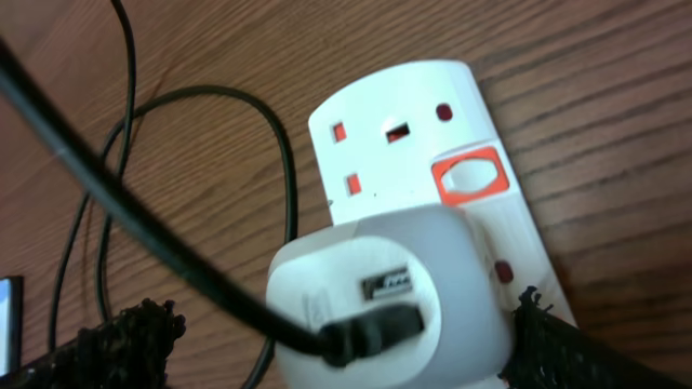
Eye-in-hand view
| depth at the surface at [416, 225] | 0.09 meters |
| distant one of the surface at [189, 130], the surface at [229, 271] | the surface at [189, 130] |
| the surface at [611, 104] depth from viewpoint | 0.12 meters |
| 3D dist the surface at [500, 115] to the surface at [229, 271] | 0.16 meters |
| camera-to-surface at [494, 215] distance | 0.11 meters |
